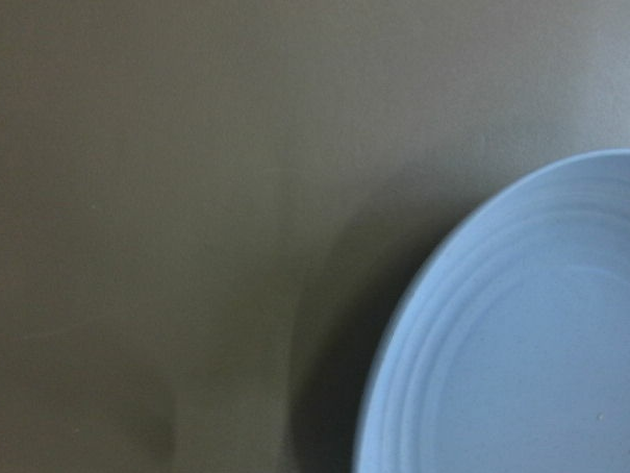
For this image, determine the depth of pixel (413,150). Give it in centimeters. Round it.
18 centimeters, roughly.
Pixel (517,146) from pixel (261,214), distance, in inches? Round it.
I'd say 4 inches.
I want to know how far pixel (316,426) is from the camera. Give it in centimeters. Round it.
17 centimeters, roughly.
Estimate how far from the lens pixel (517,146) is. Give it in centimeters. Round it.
Depth: 20 centimeters.
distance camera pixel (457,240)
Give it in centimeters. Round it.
Pixel (457,240) sits about 17 centimeters away.
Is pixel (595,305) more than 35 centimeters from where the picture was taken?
Nope.
